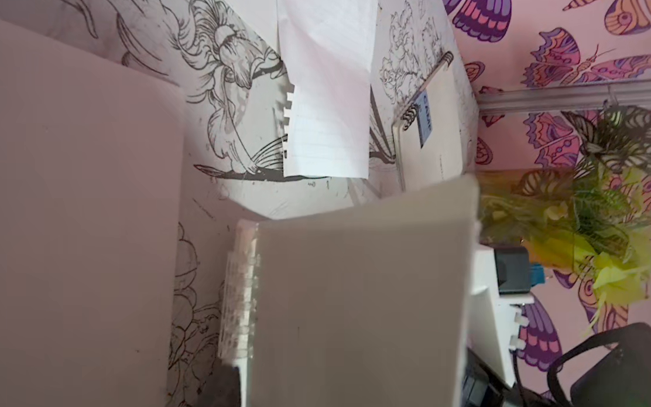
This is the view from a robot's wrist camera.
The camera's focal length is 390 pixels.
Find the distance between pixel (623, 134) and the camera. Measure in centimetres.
56.3 cm
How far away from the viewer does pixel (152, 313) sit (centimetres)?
16.7 cm
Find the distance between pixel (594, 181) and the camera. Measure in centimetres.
56.4 cm
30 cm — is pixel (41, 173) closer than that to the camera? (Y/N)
Y
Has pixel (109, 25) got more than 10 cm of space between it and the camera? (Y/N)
Y
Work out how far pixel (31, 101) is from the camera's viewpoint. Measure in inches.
4.9 in
